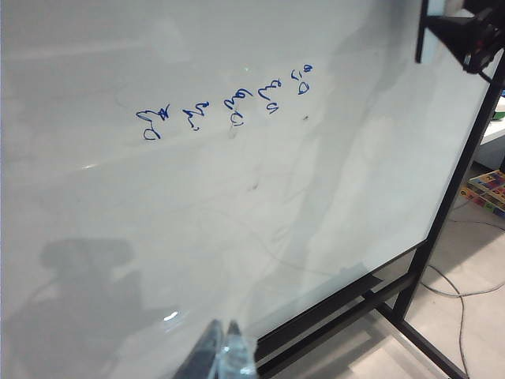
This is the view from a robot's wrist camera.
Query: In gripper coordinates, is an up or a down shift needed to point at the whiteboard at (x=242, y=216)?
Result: Down
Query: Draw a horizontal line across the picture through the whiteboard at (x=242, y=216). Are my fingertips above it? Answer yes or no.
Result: No
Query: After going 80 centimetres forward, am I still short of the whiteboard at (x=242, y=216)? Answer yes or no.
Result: No
